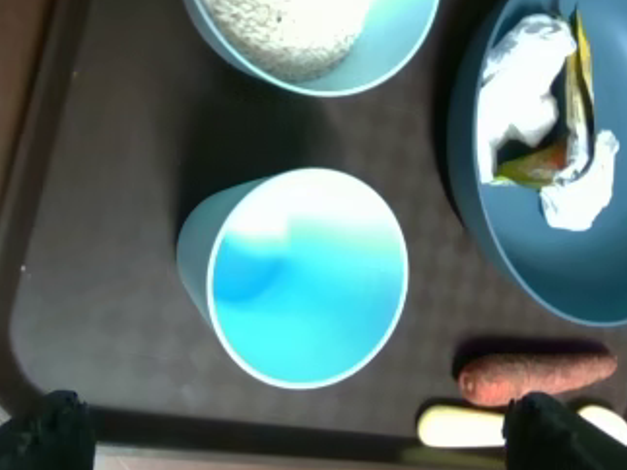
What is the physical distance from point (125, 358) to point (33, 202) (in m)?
0.08

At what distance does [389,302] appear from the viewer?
0.24 meters

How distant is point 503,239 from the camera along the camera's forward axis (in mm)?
360

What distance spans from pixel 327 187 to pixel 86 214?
10.5 centimetres

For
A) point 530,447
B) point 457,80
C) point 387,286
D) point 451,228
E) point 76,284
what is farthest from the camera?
point 451,228

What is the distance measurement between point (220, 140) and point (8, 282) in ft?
0.35

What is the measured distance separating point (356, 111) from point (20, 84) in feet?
0.51

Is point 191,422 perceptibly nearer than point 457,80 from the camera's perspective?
Yes

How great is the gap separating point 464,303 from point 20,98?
0.25 meters

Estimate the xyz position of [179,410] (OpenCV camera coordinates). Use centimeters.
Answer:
(-6.1, 8.0, 28.9)

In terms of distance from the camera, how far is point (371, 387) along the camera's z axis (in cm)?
33.5

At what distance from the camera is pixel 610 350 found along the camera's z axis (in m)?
0.42

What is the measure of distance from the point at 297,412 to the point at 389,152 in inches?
5.47

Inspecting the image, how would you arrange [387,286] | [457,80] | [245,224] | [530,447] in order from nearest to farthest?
[530,447] → [387,286] → [245,224] → [457,80]

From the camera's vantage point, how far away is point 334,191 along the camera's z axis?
233 millimetres

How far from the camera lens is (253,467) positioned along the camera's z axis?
0.31 metres

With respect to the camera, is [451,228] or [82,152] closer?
[82,152]

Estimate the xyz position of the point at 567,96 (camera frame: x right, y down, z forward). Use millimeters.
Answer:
(131, -72, 326)

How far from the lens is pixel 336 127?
31.2cm

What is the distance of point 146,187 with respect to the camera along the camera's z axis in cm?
27.3

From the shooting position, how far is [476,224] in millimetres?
313

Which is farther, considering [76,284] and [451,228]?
[451,228]

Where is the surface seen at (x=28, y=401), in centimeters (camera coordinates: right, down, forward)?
(-11.7, 6.8, 25.8)
